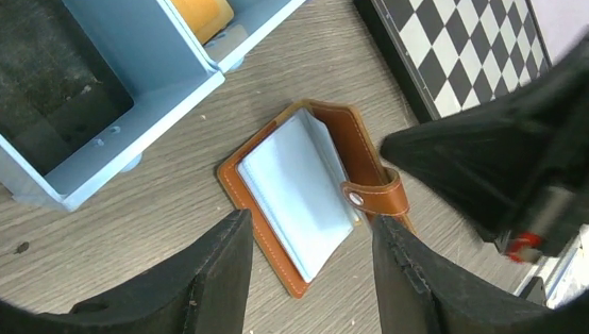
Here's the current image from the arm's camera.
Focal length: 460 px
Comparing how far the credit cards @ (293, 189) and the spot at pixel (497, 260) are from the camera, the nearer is the credit cards @ (293, 189).
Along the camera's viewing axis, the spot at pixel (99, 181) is 14.8 cm out.
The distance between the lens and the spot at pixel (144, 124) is 16.9 cm.
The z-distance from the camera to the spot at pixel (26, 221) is 20.1 cm.
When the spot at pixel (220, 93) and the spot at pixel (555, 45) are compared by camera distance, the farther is the spot at pixel (555, 45).
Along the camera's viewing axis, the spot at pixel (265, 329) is 28.5 cm out.
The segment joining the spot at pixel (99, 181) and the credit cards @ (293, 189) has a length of 16.1 cm.
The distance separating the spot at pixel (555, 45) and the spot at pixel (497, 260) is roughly 35.3 cm.
